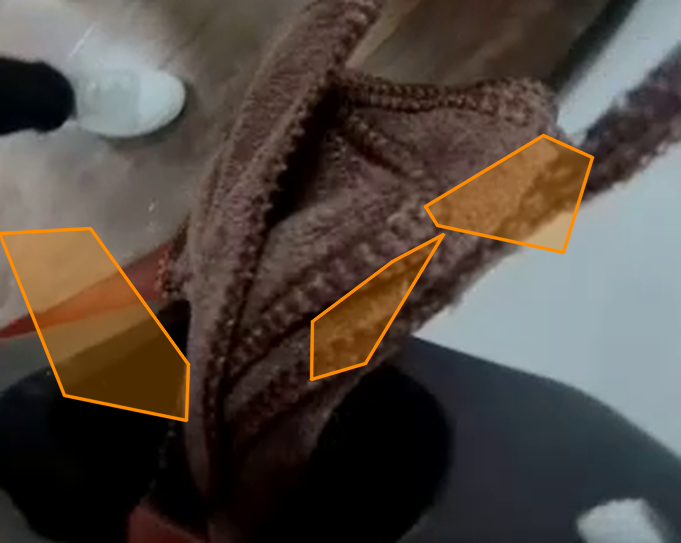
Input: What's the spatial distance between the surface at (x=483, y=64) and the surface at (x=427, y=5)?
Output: It's about 3.8 inches.
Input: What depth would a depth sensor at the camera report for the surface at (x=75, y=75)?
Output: Looks like 14.1 inches.
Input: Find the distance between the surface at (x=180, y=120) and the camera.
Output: About 15.5 inches from the camera.
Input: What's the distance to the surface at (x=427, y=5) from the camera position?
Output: Depth: 13.9 inches.
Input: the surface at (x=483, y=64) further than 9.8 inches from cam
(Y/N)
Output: Y
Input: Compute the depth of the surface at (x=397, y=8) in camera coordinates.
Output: That's 13.9 inches.
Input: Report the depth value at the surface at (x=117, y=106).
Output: 14.5 inches.
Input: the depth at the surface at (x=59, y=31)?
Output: The depth is 13.2 inches.
